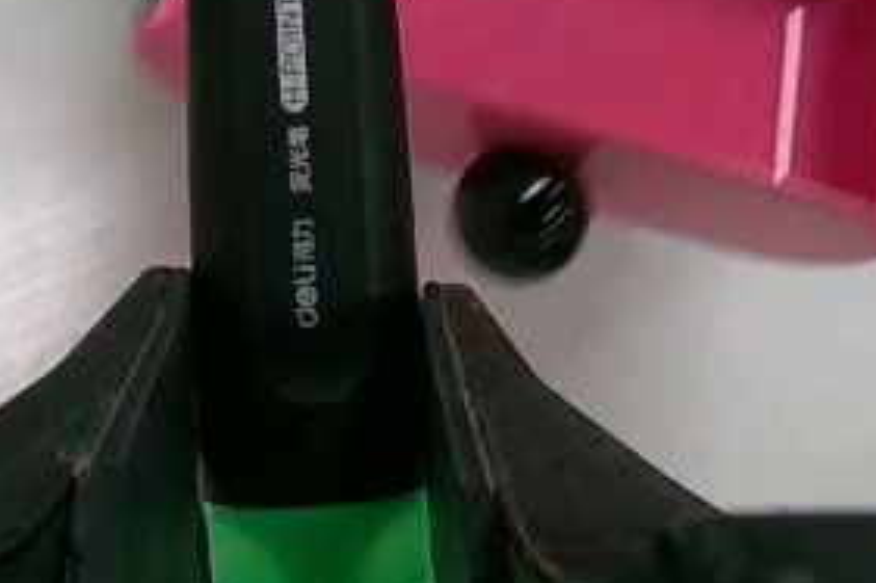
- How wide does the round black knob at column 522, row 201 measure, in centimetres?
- 2.9cm
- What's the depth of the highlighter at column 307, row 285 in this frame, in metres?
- 0.134m
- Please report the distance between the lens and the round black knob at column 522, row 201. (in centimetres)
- 25.7cm
